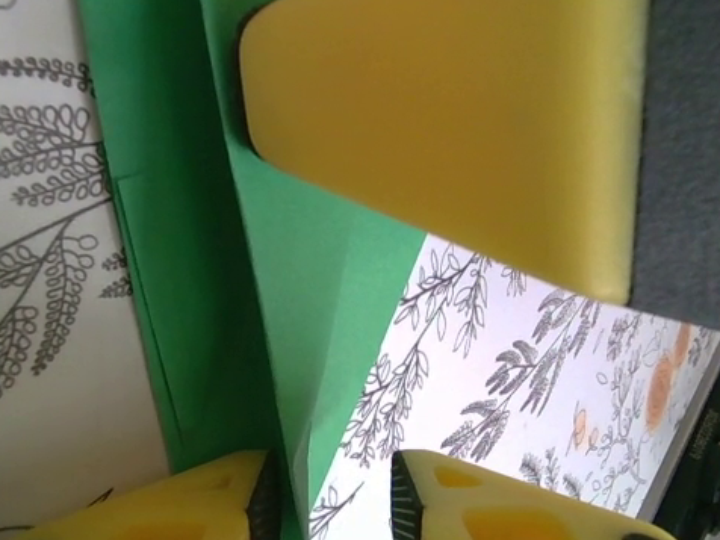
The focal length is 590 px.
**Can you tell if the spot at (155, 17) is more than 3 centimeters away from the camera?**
Yes

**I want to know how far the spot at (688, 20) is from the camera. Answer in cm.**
~3.9 centimeters

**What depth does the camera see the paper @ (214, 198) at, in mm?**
~83 millimeters

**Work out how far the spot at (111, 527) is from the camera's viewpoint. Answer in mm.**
~67 millimeters

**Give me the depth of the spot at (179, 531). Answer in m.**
~0.069 meters

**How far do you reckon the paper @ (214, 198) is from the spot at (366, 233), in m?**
~0.029 meters

